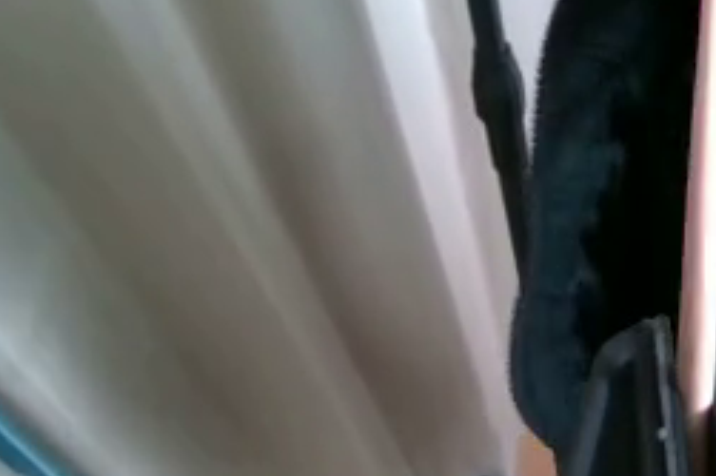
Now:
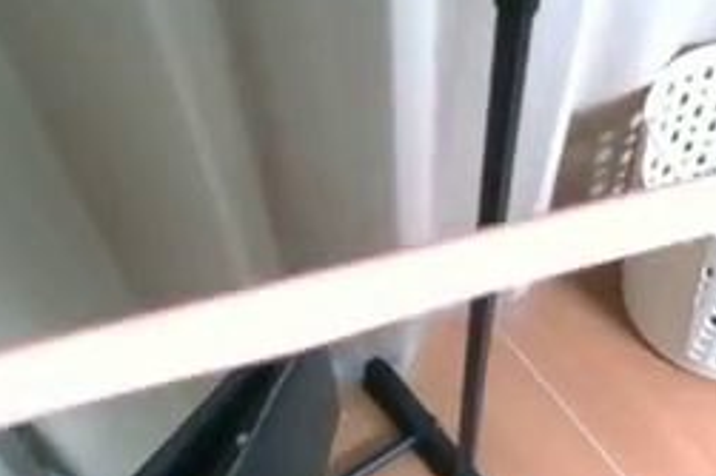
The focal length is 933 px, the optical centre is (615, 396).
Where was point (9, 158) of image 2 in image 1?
[153, 382]
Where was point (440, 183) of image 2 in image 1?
[501, 312]
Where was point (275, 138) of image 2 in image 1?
[354, 311]
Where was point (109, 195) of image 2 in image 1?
[233, 392]
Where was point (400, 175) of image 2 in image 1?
[465, 314]
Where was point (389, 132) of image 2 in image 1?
[446, 282]
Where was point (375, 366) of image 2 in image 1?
out of view
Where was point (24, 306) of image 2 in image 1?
out of view
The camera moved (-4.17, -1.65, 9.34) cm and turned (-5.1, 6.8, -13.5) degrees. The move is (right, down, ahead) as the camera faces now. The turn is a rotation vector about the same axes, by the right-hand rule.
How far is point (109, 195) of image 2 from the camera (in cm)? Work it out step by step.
Same point in image 1: (233, 392)
Lens distortion: small
Without the rotation = (233, 392) rotated by (5.1, -6.8, 13.5) degrees = (116, 198)
Parallax in x = 116 - 109 = 7 px, too small to triangulate
Estimated depth ≈ 80.3 cm
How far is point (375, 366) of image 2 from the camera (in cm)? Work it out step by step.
Same point in image 1: out of view, so can't triangulate
Estimated depth ≈ 125.8 cm
